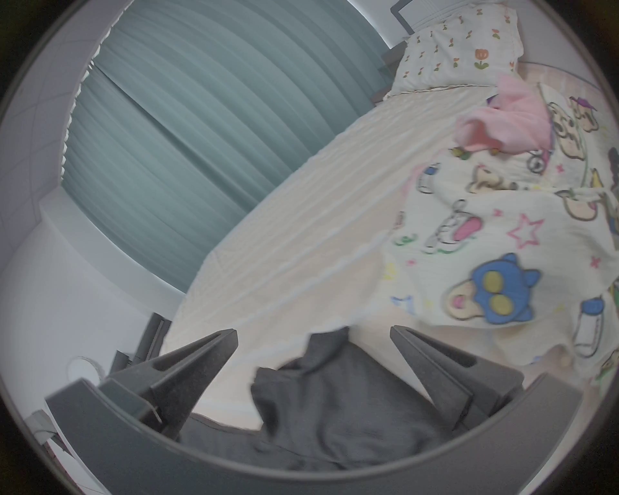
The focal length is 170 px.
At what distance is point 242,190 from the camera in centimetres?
124.7

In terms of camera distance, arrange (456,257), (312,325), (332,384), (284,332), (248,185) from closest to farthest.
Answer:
1. (456,257)
2. (332,384)
3. (312,325)
4. (284,332)
5. (248,185)

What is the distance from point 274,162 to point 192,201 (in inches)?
31.69

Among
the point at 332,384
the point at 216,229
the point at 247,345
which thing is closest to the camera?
the point at 332,384

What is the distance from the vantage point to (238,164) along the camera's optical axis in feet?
3.664

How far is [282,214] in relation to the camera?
0.519 m

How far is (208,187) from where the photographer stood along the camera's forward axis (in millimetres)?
1191

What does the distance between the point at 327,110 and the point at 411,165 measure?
1.060 metres

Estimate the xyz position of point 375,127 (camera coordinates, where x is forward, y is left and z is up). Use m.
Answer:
(0.487, -0.236, 0.425)

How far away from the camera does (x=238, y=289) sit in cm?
39.5

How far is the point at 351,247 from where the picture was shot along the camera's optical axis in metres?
0.223

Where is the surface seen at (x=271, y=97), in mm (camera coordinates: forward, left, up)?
(854, 247, 990)

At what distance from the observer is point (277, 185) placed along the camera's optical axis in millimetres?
1250

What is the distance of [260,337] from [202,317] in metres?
0.377

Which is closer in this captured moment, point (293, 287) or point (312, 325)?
point (312, 325)

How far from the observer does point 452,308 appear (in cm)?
8.1

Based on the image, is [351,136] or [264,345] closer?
[264,345]

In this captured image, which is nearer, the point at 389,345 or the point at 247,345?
the point at 389,345

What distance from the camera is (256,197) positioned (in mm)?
1299

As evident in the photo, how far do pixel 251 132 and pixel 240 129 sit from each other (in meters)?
0.079

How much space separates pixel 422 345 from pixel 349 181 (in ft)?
1.145

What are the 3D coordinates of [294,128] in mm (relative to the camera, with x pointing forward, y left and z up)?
(1001, 101, 821)

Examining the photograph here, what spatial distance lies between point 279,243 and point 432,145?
0.381 m
